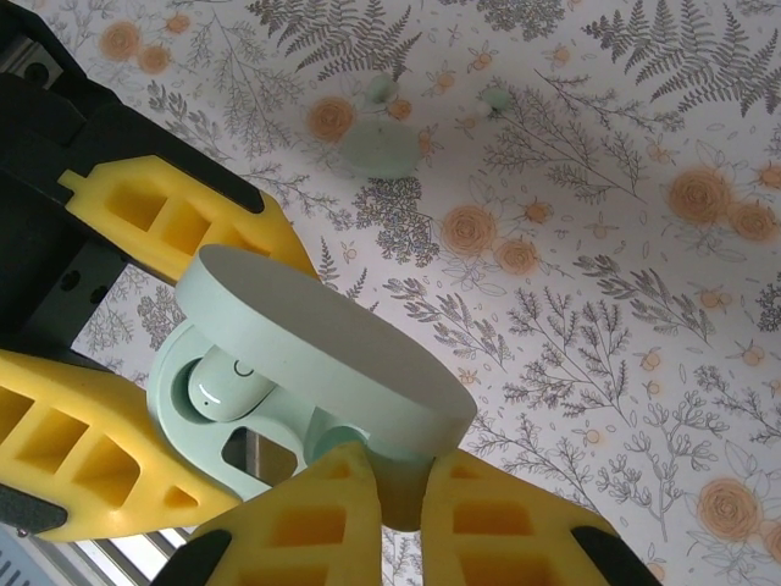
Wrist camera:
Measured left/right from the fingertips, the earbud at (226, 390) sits 0.035 m to the left.
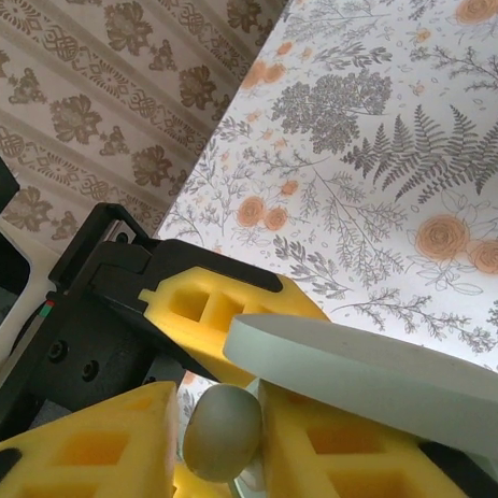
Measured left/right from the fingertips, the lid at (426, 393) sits 0.029 m to the right.
